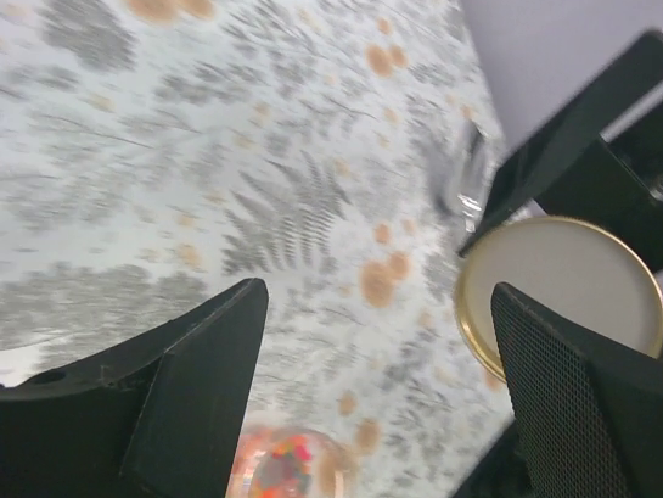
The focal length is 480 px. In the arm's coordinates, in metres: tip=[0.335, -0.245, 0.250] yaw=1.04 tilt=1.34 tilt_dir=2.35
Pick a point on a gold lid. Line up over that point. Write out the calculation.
Gold lid: pixel (488, 357)
Going straight down, the gripper lands at: (106, 349)
Offset right in the image ~ 0.068 m
Offset up in the image ~ -0.015 m
Image right, in the arm's axes = (cos(yaw), sin(yaw)) = (cos(1.04), sin(1.04)) = (0.506, 0.862)
Image up, in the arm's axes = (-sin(yaw), cos(yaw)) = (-0.862, 0.506)
Move = offset right * image right + offset up * image up = 0.068 * (0.506, 0.862) + (-0.015) * (-0.862, 0.506) = (0.047, 0.051) m
New position = tip + move = (0.335, -0.245) + (0.047, 0.051) = (0.382, -0.194) m
Distance to move = sqrt(0.047**2 + 0.051**2) = 0.069 m
Lined up before the move (within 0.02 m)? 0.069 >= 0.02, so no
